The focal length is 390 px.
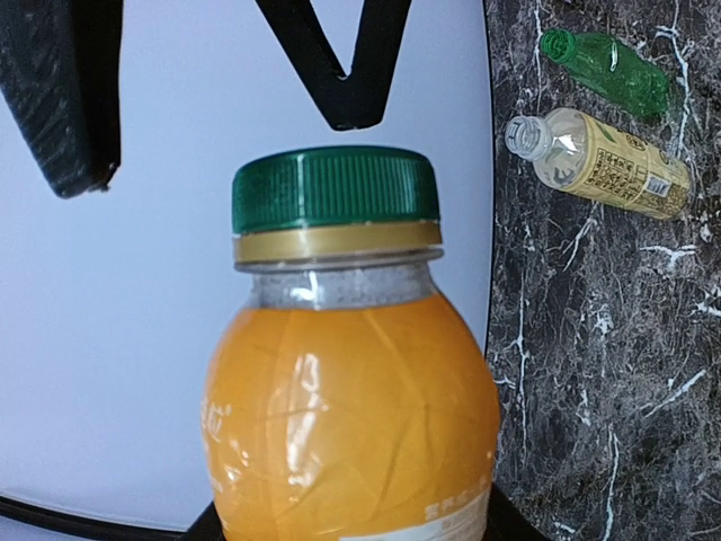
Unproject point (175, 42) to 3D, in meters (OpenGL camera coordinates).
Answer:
(-0.298, 0.388, -0.528)

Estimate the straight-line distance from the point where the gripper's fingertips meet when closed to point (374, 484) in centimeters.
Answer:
5.1

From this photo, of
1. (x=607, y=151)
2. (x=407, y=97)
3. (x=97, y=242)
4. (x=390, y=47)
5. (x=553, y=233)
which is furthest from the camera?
(x=407, y=97)

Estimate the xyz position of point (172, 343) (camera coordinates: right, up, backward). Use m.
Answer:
(-0.270, -0.108, -0.536)

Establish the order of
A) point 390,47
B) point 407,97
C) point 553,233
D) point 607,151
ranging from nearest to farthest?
point 390,47
point 607,151
point 553,233
point 407,97

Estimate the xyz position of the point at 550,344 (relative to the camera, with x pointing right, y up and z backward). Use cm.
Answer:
(26.3, -9.6, -45.9)

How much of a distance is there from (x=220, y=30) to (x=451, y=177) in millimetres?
471

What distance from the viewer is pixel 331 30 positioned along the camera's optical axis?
1.918ft

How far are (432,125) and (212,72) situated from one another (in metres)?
0.378

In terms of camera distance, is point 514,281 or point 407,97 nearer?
point 514,281

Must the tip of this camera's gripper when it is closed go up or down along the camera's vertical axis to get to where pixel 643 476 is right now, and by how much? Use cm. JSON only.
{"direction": "down", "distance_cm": 15.5}

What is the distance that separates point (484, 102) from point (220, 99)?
0.464m

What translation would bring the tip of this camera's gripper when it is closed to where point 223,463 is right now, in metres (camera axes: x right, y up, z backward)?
(-0.022, 0.025, 0.040)

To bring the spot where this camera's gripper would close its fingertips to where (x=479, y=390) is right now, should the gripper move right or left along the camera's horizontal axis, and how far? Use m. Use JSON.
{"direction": "right", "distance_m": 0.018}

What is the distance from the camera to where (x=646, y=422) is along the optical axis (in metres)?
0.292

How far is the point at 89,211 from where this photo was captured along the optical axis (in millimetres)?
502

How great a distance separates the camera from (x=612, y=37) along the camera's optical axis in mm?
247

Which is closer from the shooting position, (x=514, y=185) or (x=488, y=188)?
(x=514, y=185)

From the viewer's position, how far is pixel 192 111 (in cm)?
53.9

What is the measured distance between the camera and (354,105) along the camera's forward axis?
0.096m

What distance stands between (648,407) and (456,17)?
72.7 cm

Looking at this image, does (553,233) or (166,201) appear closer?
(553,233)

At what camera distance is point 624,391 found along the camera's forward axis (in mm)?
327

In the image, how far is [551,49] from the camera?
26.4 centimetres

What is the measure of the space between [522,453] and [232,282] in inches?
19.51

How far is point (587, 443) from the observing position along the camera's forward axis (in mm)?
366

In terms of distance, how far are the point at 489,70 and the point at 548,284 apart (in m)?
0.422
